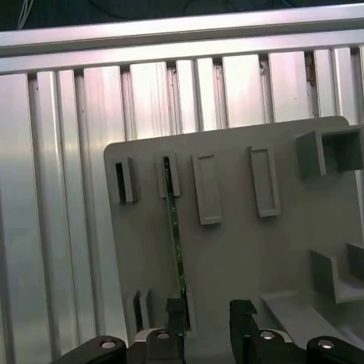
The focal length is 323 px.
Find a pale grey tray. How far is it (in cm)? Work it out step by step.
Position in the image: (252, 255)
Edge pixels: (118, 265), (361, 235)
Span in the image = sqrt((361 - 118)**2 + (265 - 235)**2) = 245 px
Real span ~ 20.5 cm
Depth = focal length * real span / span in the image = 323 * 20.5 / 245 = 27.0 cm
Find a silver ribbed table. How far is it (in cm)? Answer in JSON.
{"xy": [9, 214], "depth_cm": 27.4}
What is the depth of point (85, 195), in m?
0.275
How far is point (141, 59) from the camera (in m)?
0.274
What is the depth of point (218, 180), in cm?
26.6
